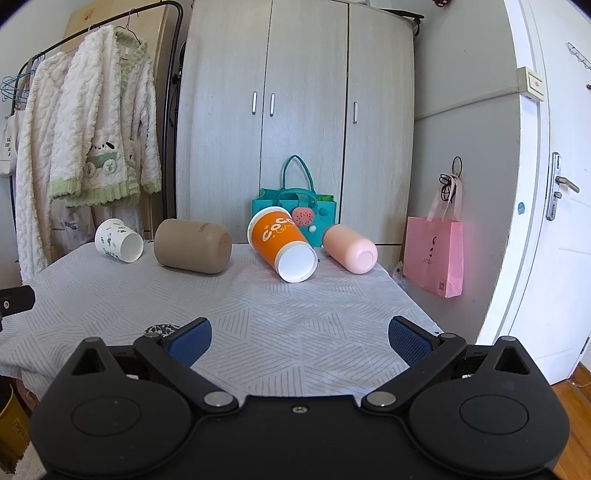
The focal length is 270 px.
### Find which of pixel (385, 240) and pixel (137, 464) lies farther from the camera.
Pixel (385, 240).

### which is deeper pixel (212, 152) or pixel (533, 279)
Pixel (212, 152).

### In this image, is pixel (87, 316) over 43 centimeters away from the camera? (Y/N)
N.

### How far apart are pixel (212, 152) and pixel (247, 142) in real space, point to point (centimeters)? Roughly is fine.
Approx. 15 centimeters.

